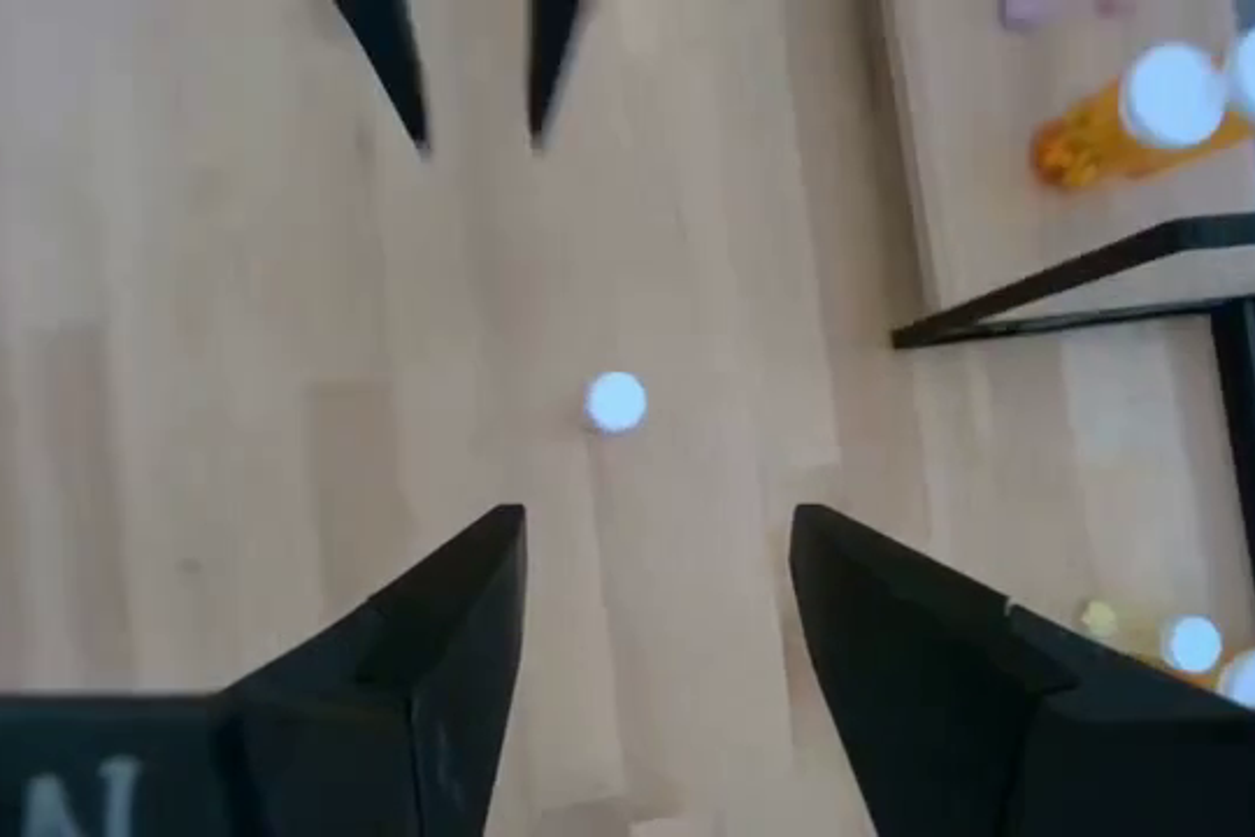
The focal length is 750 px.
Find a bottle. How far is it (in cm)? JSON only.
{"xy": [617, 405], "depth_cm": 34.0}
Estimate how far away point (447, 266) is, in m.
0.396
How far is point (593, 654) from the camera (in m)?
0.392
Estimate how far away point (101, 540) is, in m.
0.368
